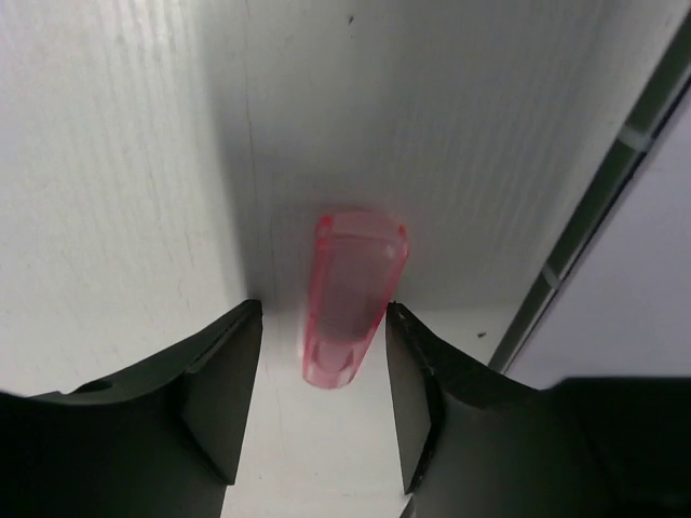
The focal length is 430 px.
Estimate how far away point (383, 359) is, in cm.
17.6
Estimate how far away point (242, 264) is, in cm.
13.7
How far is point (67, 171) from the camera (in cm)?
11.3
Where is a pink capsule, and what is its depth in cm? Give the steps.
Position in the image: (351, 297)
Edge pixels: (307, 295), (387, 304)
Apparent size = √((387 - 307)² + (304 - 295)²) = 81 px
Physical size ≈ 2.6 cm
Distance from the camera = focal length · physical size / apparent size = 430 · 2.6 / 81 = 13.8 cm
